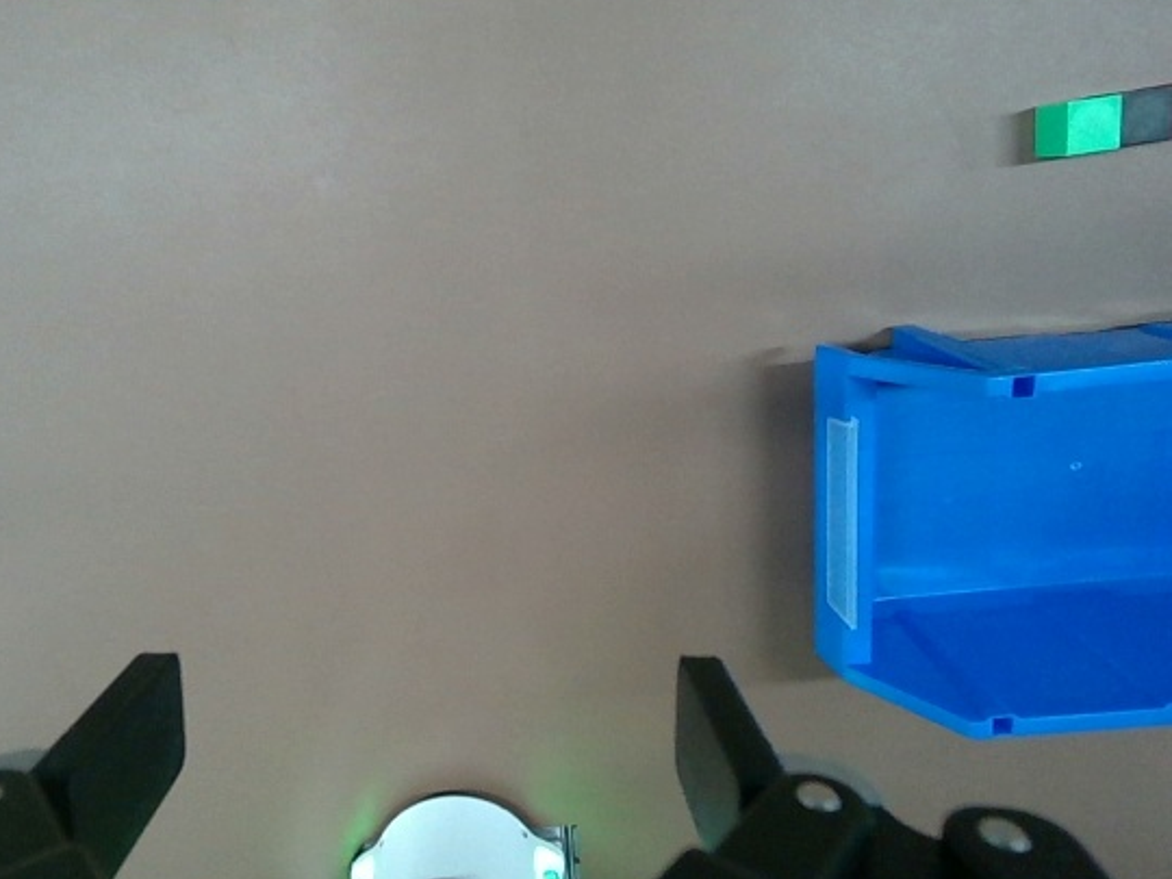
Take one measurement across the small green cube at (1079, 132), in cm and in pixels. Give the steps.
True span ≈ 3.6 cm
Edge pixels: (1074, 99), (1083, 153)
Span in pixels = √((1083 − 1074)² + (153 − 99)²) = 55 px
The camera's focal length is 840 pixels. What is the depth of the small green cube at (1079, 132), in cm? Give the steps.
Distance from the camera = focal length × true span ÷ span in pixels = 840 × 3.6 ÷ 55 = 55.0 cm
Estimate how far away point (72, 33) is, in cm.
58.8
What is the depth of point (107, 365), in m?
0.65
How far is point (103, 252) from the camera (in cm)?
62.5
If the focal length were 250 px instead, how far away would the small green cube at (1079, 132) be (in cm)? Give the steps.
Distance from the camera = focal length × true span ÷ span in pixels = 250 × 3.6 ÷ 55 = 16.4 cm
